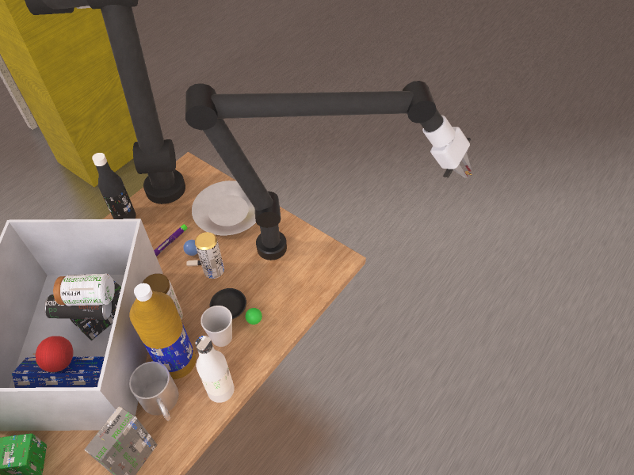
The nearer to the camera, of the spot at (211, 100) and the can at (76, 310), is the spot at (211, 100).
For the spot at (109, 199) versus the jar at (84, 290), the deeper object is the spot at (109, 199).
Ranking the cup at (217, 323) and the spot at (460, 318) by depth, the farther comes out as the spot at (460, 318).
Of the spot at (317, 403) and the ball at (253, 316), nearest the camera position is the ball at (253, 316).
